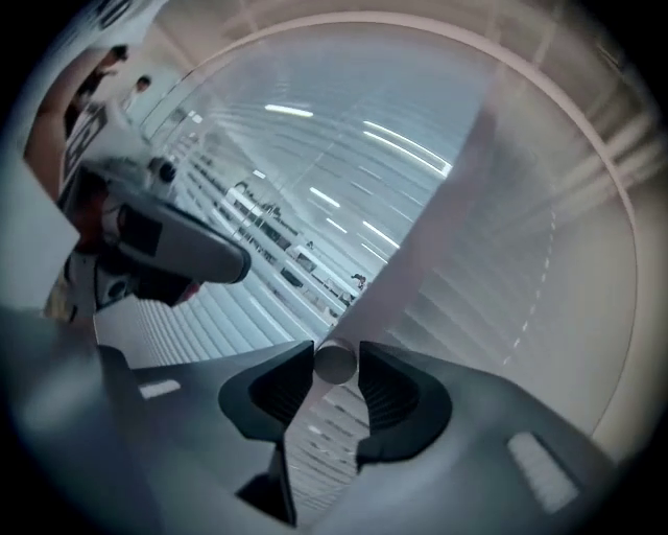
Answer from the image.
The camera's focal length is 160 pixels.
The distance from the camera to the spot at (414, 269) is 116 mm.
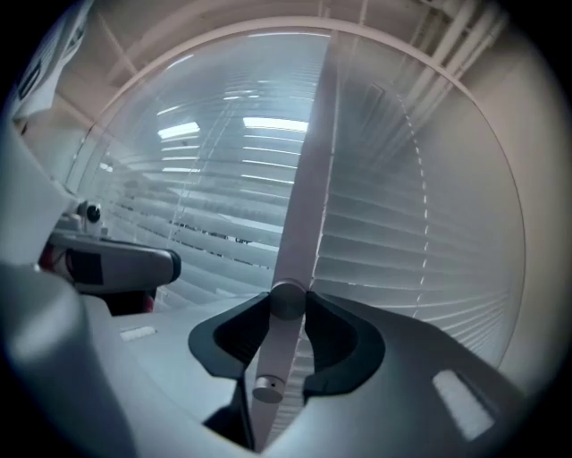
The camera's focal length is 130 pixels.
The distance from the camera to the spot at (301, 230) is 113 mm.
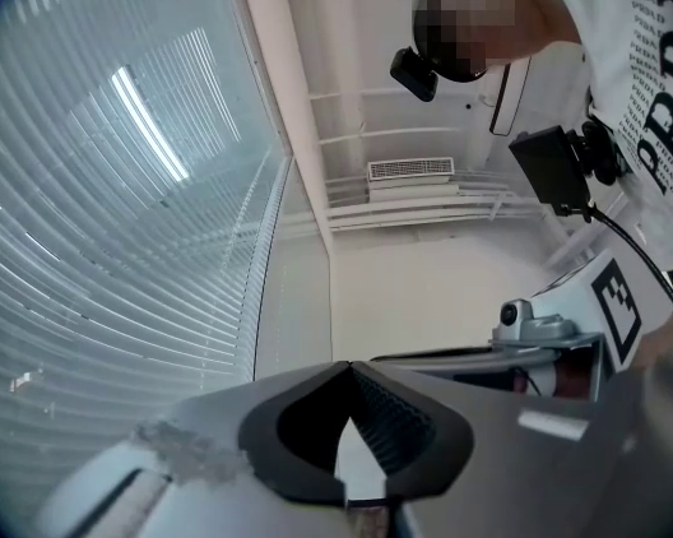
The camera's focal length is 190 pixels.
The distance from the camera to the spot at (379, 218) is 1770 mm.
